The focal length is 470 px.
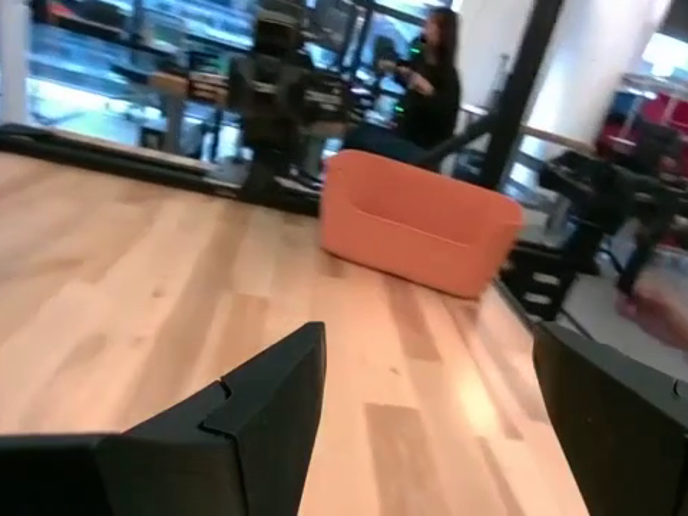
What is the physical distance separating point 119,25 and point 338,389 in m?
3.92

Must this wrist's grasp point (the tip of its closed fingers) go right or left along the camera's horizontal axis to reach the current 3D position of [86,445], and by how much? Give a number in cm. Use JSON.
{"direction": "left", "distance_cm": 4.0}

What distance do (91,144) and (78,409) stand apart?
0.57 m

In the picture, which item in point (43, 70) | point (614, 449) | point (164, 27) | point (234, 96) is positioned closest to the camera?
point (614, 449)

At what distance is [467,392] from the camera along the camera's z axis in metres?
0.41

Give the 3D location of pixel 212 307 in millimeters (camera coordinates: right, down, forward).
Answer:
(-121, 46, 448)

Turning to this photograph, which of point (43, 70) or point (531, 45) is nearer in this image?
point (531, 45)

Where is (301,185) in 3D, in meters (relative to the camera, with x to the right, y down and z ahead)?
(-0.068, -0.121, 0.791)

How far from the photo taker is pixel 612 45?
3958 mm

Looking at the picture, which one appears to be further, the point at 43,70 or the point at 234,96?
the point at 43,70

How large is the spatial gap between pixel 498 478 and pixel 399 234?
1.060ft

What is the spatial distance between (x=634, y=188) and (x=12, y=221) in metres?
0.87

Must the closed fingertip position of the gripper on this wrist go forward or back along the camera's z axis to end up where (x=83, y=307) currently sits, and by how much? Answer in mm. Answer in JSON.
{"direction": "forward", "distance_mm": 296}

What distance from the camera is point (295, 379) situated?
0.08m

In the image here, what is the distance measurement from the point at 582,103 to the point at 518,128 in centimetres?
409.4

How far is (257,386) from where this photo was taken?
0.07 m

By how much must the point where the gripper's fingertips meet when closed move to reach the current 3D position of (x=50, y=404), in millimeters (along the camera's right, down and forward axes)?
(-202, 71, 196)

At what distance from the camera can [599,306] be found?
311.9cm

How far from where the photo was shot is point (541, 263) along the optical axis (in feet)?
2.70

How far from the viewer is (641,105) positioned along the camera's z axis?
3954mm

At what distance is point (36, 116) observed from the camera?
3.26 meters

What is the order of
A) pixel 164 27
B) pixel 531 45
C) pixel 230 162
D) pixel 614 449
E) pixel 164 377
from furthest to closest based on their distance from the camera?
pixel 164 27, pixel 230 162, pixel 531 45, pixel 164 377, pixel 614 449

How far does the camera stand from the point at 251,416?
65mm

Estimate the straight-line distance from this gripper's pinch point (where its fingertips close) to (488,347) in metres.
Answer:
0.42

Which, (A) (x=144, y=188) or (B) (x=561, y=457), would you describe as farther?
(A) (x=144, y=188)

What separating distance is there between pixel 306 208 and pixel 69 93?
4174 millimetres

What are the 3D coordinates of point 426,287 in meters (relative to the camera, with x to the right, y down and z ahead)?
(0.110, 0.039, 0.608)
